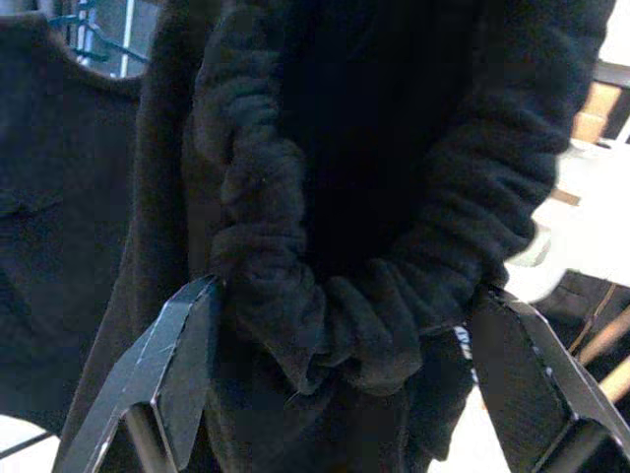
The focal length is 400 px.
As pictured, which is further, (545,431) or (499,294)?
(499,294)

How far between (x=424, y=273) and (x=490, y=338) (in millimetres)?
22

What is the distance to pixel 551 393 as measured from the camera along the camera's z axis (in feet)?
0.231

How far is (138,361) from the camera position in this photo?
7.4 centimetres

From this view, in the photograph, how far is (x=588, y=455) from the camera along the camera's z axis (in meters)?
0.066

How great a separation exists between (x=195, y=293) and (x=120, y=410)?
0.106 ft

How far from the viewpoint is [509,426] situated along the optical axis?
0.081 m

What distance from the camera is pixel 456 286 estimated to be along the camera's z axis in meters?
0.098

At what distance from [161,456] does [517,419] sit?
7.0 cm

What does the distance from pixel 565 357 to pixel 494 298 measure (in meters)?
0.026

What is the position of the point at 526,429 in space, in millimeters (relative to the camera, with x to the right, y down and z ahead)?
(40, 38, 76)

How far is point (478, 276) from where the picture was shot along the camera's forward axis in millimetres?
99

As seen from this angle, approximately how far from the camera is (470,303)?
0.319 feet

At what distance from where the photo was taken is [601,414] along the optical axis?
0.065 meters

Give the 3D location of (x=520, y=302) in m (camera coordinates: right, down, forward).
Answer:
(0.048, 0.016, 0.094)

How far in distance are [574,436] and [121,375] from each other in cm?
7.9

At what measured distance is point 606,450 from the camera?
6.8 centimetres

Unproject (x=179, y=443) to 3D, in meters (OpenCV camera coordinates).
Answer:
(-0.027, 0.041, 0.077)
